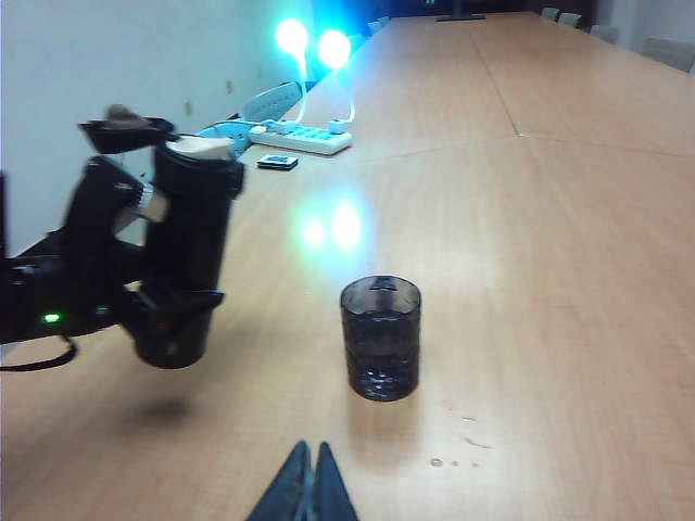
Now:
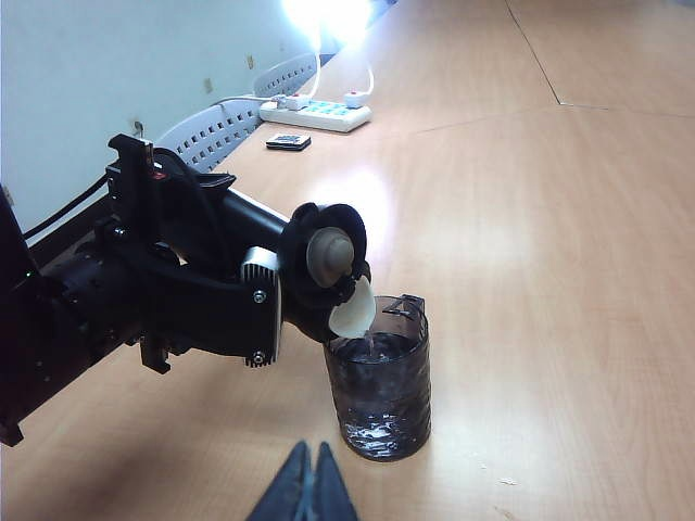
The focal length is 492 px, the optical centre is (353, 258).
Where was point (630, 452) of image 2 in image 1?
[562, 398]
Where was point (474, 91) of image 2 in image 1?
[443, 122]
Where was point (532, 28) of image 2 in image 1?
[496, 66]
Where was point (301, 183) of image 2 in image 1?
[290, 200]
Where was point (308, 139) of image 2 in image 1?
[296, 160]
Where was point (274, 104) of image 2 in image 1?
[263, 128]
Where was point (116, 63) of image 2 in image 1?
[100, 84]
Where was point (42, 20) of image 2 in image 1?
[31, 41]
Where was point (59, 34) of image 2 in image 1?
[46, 55]
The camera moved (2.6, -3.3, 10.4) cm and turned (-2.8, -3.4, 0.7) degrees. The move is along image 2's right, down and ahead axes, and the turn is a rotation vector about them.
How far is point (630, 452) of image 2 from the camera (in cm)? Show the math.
Same point in image 1: (562, 398)
Lens distortion: small
Corrected for the turn = (562, 398) rotated by (2.8, 3.4, -0.7) degrees = (596, 373)
Shift in y = 373 − 452 = -79 px
Pixels from centre = 373 − 258 = 115 px
Depth = (focal length × move down − pixels from centre × move ahead) / shift = (492 × (-3.3) − 115 × 10.4) / (-79) = (-1623.6 − 1196) / (-79) = -2819.6 / (-79) = 35.7 cm
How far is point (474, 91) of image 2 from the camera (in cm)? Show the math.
Same point in image 1: (443, 122)
Lens distortion: small
Corrected for the turn = (443, 122) rotated by (2.8, 3.4, -0.7) degrees = (473, 92)
Shift in x = 473 − 474 = -1 px, too small to triangulate
Estimated depth ≈ 128.8 cm
